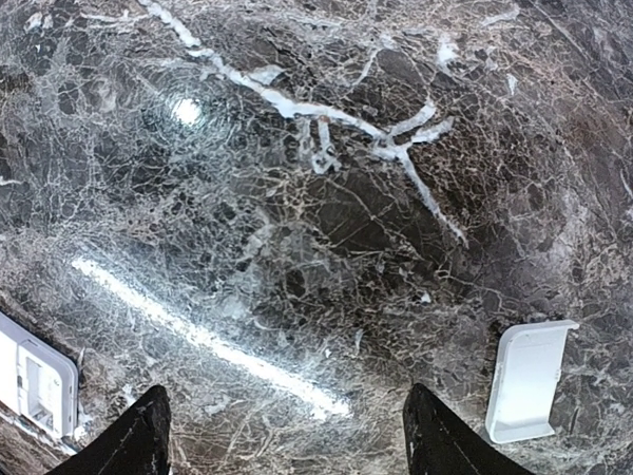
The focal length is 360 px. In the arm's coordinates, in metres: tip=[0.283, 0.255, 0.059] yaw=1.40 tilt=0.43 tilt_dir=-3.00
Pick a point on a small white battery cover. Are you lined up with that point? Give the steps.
Small white battery cover: pixel (528, 380)
Going straight down, the gripper lands at: (304, 345)
Error right in the image ≈ 0.100 m
Error up in the image ≈ -0.018 m
Image right, in the arm's axes = (cos(yaw), sin(yaw)) = (cos(1.40), sin(1.40)) = (0.170, 0.985)
Image up, in the arm's axes = (-sin(yaw), cos(yaw)) = (-0.985, 0.170)
Move = error right * image right + error up * image up = 0.100 * (0.170, 0.985) + (-0.018) * (-0.985, 0.170) = (0.035, 0.095) m
Goal = tip + move = (0.283, 0.255) + (0.035, 0.095) = (0.318, 0.350) m
Length of the move = sqrt(0.035^2 + 0.095^2) = 0.101 m
Lined up (within 0.02 m)? 0.101 >= 0.02, so no
